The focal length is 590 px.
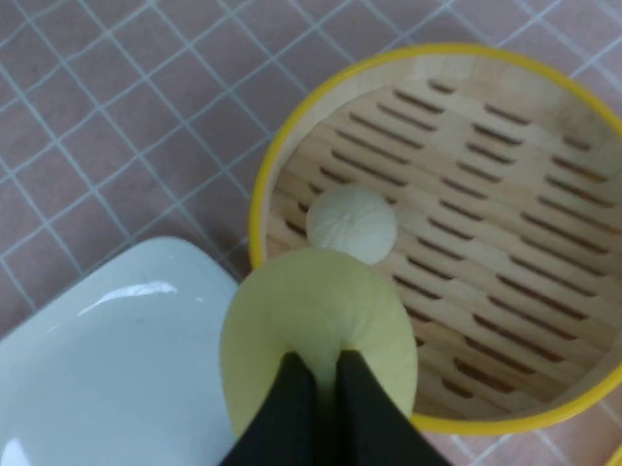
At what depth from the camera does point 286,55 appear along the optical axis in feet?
1.411

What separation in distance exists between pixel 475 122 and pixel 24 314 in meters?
0.322

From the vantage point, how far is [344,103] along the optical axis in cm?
37.9

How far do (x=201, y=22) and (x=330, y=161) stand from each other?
162mm

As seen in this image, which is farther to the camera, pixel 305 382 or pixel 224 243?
pixel 224 243

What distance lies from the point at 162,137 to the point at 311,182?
4.82 inches

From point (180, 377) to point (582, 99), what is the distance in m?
0.289

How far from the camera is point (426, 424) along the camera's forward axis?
293 millimetres

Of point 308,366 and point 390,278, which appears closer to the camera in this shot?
point 308,366

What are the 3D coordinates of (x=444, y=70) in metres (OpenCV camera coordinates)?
(0.082, -0.100, 0.366)

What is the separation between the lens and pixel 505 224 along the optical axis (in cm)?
35.5

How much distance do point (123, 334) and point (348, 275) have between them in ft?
0.951

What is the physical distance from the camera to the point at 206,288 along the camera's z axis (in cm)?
37.3

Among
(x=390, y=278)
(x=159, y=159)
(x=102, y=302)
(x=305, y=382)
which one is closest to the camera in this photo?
(x=305, y=382)

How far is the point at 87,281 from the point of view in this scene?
1.224 ft

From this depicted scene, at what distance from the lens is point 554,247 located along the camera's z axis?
0.349 metres

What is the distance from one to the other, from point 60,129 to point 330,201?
0.224 metres

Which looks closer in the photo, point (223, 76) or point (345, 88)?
point (345, 88)

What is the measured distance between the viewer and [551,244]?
0.349 meters

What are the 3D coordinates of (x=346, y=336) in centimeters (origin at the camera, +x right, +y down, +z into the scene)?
(0.7, 2.0, 11.5)

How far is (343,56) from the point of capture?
426mm

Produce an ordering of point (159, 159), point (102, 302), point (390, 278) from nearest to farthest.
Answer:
point (390, 278) < point (102, 302) < point (159, 159)

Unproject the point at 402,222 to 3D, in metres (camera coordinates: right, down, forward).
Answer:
(0.056, -0.006, 0.360)
